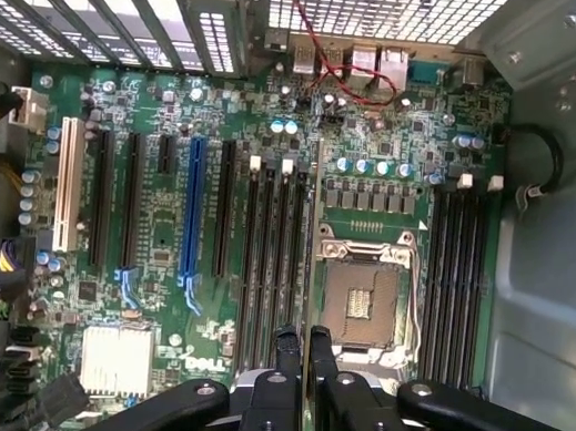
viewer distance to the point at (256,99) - 30 cm
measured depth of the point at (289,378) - 11 cm
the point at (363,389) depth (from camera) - 11 cm
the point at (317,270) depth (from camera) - 30 cm
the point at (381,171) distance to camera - 29 cm
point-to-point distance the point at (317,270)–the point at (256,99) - 12 cm
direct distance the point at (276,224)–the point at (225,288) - 6 cm
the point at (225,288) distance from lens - 29 cm
